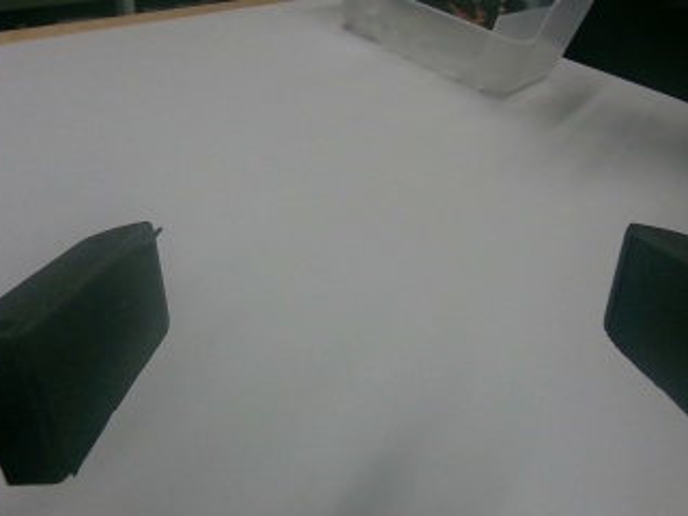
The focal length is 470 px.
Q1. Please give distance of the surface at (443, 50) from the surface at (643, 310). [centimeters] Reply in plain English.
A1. Close to 42.1 cm.

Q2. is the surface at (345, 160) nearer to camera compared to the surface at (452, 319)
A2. No.

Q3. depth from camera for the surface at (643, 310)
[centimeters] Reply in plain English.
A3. I'd say 8.0 cm.

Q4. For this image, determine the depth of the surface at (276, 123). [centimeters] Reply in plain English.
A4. Somewhere near 33.9 cm.

